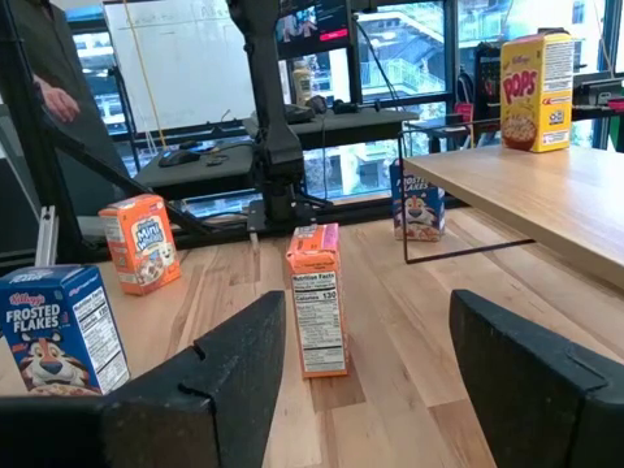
To bring the tool in line with the small blue cardboard cereal box at <48, 300>, nudge it left.
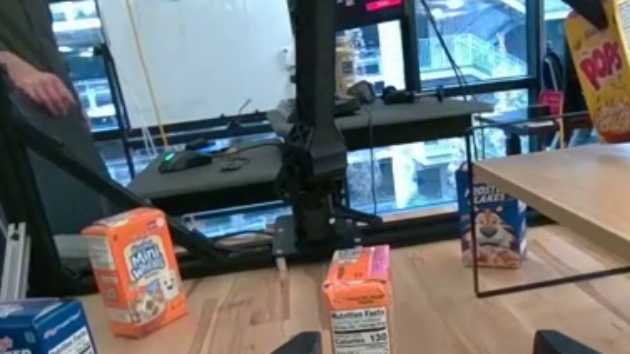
To bring the tool in line with the yellow box at <624, 55>, nudge it right.
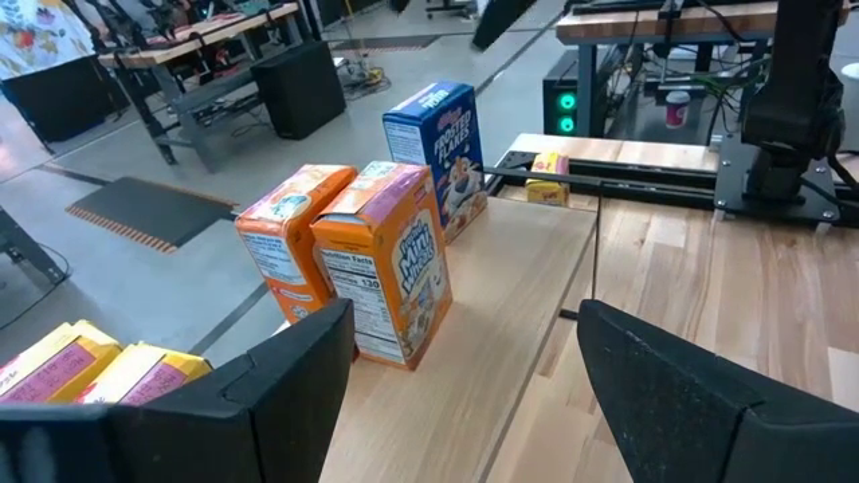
To bring the tool in line with the small blue cardboard cereal box at <431, 125>, nudge it left.
